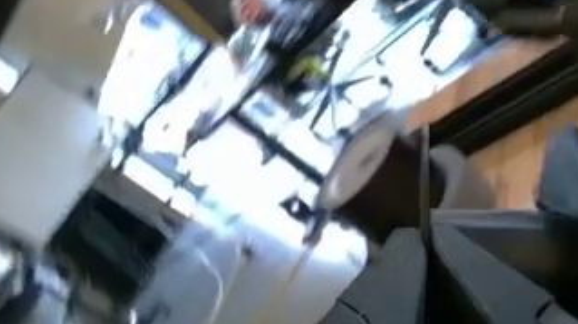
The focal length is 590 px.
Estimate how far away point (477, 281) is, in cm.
8.0
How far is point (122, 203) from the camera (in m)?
4.553
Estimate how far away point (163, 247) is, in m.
4.717
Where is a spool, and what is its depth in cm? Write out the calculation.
Location: (370, 185)
Edge pixels: (357, 227), (409, 136)
Size in pixels = sqrt((409 - 357)**2 + (227 - 136)**2) = 105 px
Real size ~ 10.0 cm
Depth = focal length * real size / size in pixels = 590 * 10.0 / 105 = 56.2 cm
